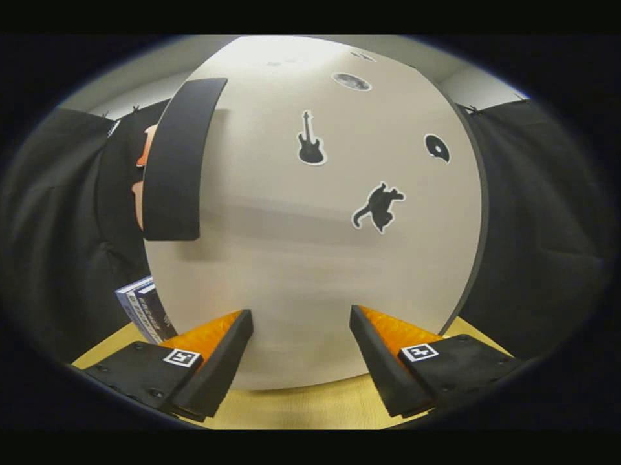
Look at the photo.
the spot at (195, 377) distance to camera	6 cm
lens-to-spot at (197, 332) distance	10 cm
the spot at (433, 360) vs the spot at (128, 155) nearer camera	the spot at (433, 360)
the spot at (391, 356) distance from lens	8 cm
